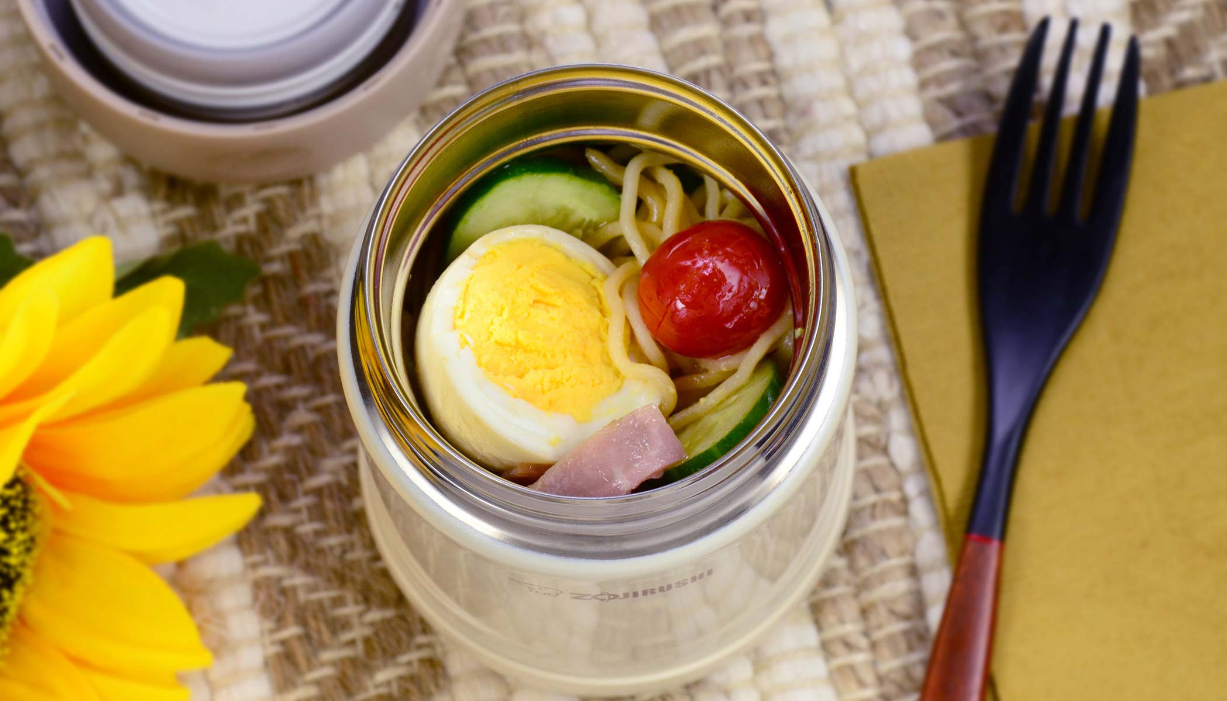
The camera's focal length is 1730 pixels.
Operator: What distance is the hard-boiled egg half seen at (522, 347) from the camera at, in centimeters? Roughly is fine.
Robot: 32 cm.
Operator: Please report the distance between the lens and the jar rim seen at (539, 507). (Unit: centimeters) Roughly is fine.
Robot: 28 cm.
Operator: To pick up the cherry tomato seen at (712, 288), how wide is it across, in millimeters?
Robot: 27 mm.
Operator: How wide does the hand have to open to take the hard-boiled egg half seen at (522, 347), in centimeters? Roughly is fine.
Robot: 4 cm.
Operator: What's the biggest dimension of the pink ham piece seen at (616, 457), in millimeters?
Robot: 26 mm.
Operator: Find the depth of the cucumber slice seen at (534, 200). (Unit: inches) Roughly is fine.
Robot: 13 in.
